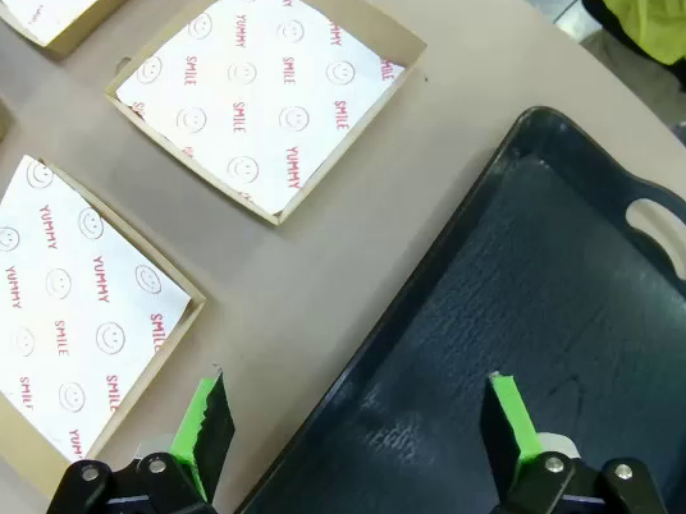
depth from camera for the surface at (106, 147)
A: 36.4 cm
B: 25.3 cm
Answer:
B: 25.3 cm
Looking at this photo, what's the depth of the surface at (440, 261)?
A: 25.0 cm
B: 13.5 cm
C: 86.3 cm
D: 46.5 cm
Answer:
A: 25.0 cm
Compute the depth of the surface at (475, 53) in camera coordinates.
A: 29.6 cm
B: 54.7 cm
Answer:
A: 29.6 cm
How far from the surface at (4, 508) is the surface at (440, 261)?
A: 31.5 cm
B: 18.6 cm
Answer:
A: 31.5 cm
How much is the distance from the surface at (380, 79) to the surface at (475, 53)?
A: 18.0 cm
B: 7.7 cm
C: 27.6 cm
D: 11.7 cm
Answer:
B: 7.7 cm
